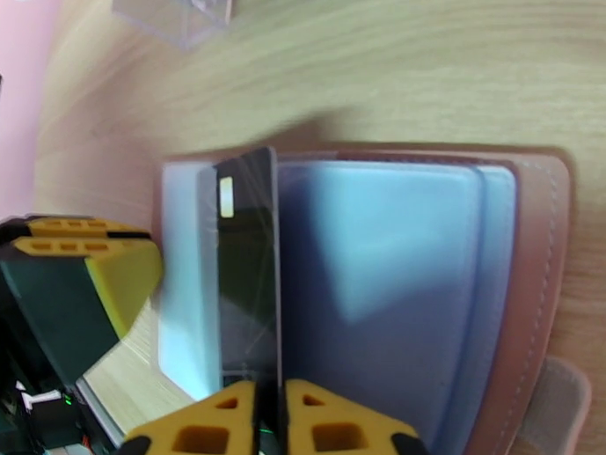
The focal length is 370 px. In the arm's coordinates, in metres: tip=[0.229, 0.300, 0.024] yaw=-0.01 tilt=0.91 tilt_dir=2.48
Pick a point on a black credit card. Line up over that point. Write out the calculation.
Black credit card: at (248, 288)
Going straight down, the gripper lands at: (274, 394)
Error right in the picture ≈ -0.007 m
Error up in the picture ≈ 0.029 m
Picture right, in the arm's axes = (cos(yaw), sin(yaw)) = (cos(-0.01), sin(-0.01)) = (1.000, -0.010)
Picture up, in the arm's axes = (-sin(yaw), cos(yaw)) = (0.010, 1.000)
Move = error right × picture right + error up × picture up = -0.007 × (1.000, -0.010) + 0.029 × (0.010, 1.000) = (-0.007, 0.029) m
Goal = tip + move = (0.229, 0.300) + (-0.007, 0.029) = (0.222, 0.329) m
Length of the move = √((-0.007)² + 0.029²) = 0.030 m
Lined up before the move (within 0.02 m)? 0.030 ≥ 0.02, so no
